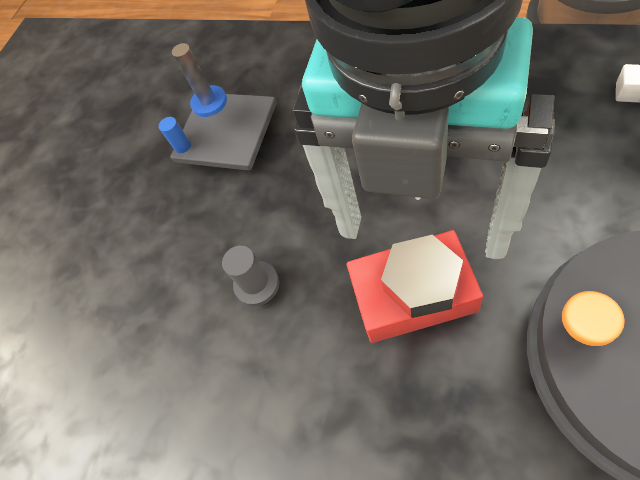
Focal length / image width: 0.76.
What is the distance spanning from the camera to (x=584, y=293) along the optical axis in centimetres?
31.0

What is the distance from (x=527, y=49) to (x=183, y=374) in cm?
35.4

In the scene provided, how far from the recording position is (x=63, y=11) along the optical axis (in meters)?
2.055

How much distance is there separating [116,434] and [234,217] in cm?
21.3

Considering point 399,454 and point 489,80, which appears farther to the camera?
point 399,454

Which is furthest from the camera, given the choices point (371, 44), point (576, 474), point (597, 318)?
point (576, 474)

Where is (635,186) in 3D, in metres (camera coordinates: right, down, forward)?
(0.265, -0.045, 0.411)

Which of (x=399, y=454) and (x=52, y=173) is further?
(x=52, y=173)

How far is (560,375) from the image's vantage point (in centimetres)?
31.6

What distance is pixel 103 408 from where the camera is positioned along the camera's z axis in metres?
0.412

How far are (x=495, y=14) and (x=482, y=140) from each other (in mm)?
58

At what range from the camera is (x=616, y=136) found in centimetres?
43.6

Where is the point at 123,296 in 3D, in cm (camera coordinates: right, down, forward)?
(-18.5, 5.3, 46.0)

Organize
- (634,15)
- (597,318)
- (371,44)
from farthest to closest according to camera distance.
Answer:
(634,15) → (597,318) → (371,44)

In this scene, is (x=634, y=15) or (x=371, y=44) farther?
(x=634, y=15)

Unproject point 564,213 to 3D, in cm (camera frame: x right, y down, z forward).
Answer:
(20.6, -2.2, 41.2)

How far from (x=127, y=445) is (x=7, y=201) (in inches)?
12.80

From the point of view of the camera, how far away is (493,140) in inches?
7.36

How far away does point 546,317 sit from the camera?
33.5 centimetres

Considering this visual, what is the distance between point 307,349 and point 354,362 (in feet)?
0.132

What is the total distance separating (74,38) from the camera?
66.9 centimetres

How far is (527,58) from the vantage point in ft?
0.561

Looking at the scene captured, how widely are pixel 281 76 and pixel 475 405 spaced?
0.397 meters
